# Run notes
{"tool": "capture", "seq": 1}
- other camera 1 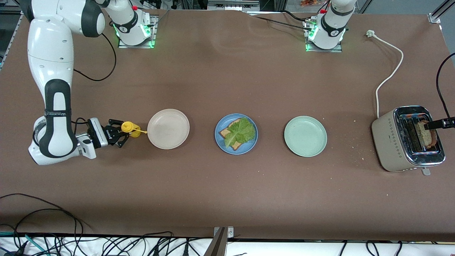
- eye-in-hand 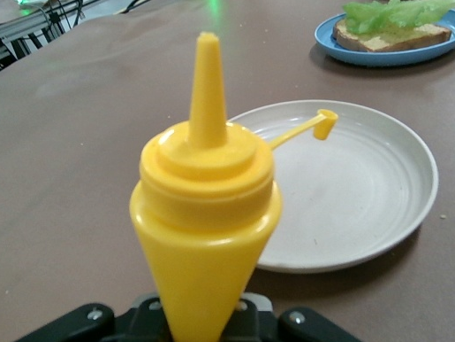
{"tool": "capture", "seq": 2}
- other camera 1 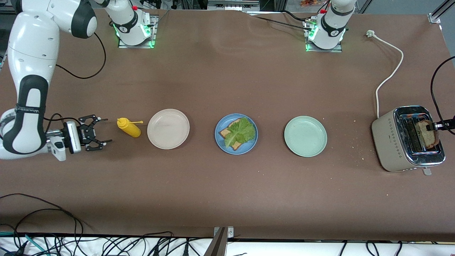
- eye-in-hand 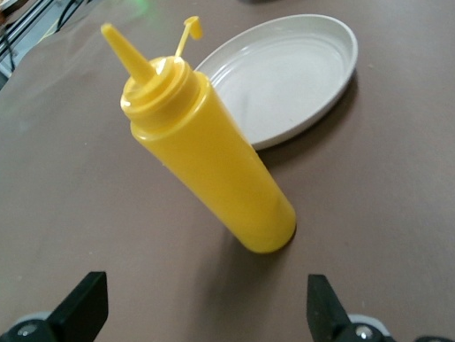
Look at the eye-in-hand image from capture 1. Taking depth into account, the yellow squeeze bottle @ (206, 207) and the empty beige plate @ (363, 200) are 8.0 inches apart.
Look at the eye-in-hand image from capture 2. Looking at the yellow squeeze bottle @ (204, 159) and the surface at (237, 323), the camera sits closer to the yellow squeeze bottle @ (204, 159).
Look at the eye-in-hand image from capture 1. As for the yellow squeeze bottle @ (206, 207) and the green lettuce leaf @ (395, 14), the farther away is the green lettuce leaf.
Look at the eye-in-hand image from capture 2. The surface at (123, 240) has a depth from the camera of 13.0 inches.
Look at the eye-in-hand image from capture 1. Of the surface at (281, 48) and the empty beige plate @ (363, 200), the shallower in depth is the empty beige plate @ (363, 200).
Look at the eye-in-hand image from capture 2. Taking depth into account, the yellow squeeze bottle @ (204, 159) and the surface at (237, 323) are 5.0 inches apart.
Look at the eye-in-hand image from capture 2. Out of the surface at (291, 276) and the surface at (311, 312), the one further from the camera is the surface at (291, 276).
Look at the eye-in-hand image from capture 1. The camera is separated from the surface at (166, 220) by 3.6 inches.
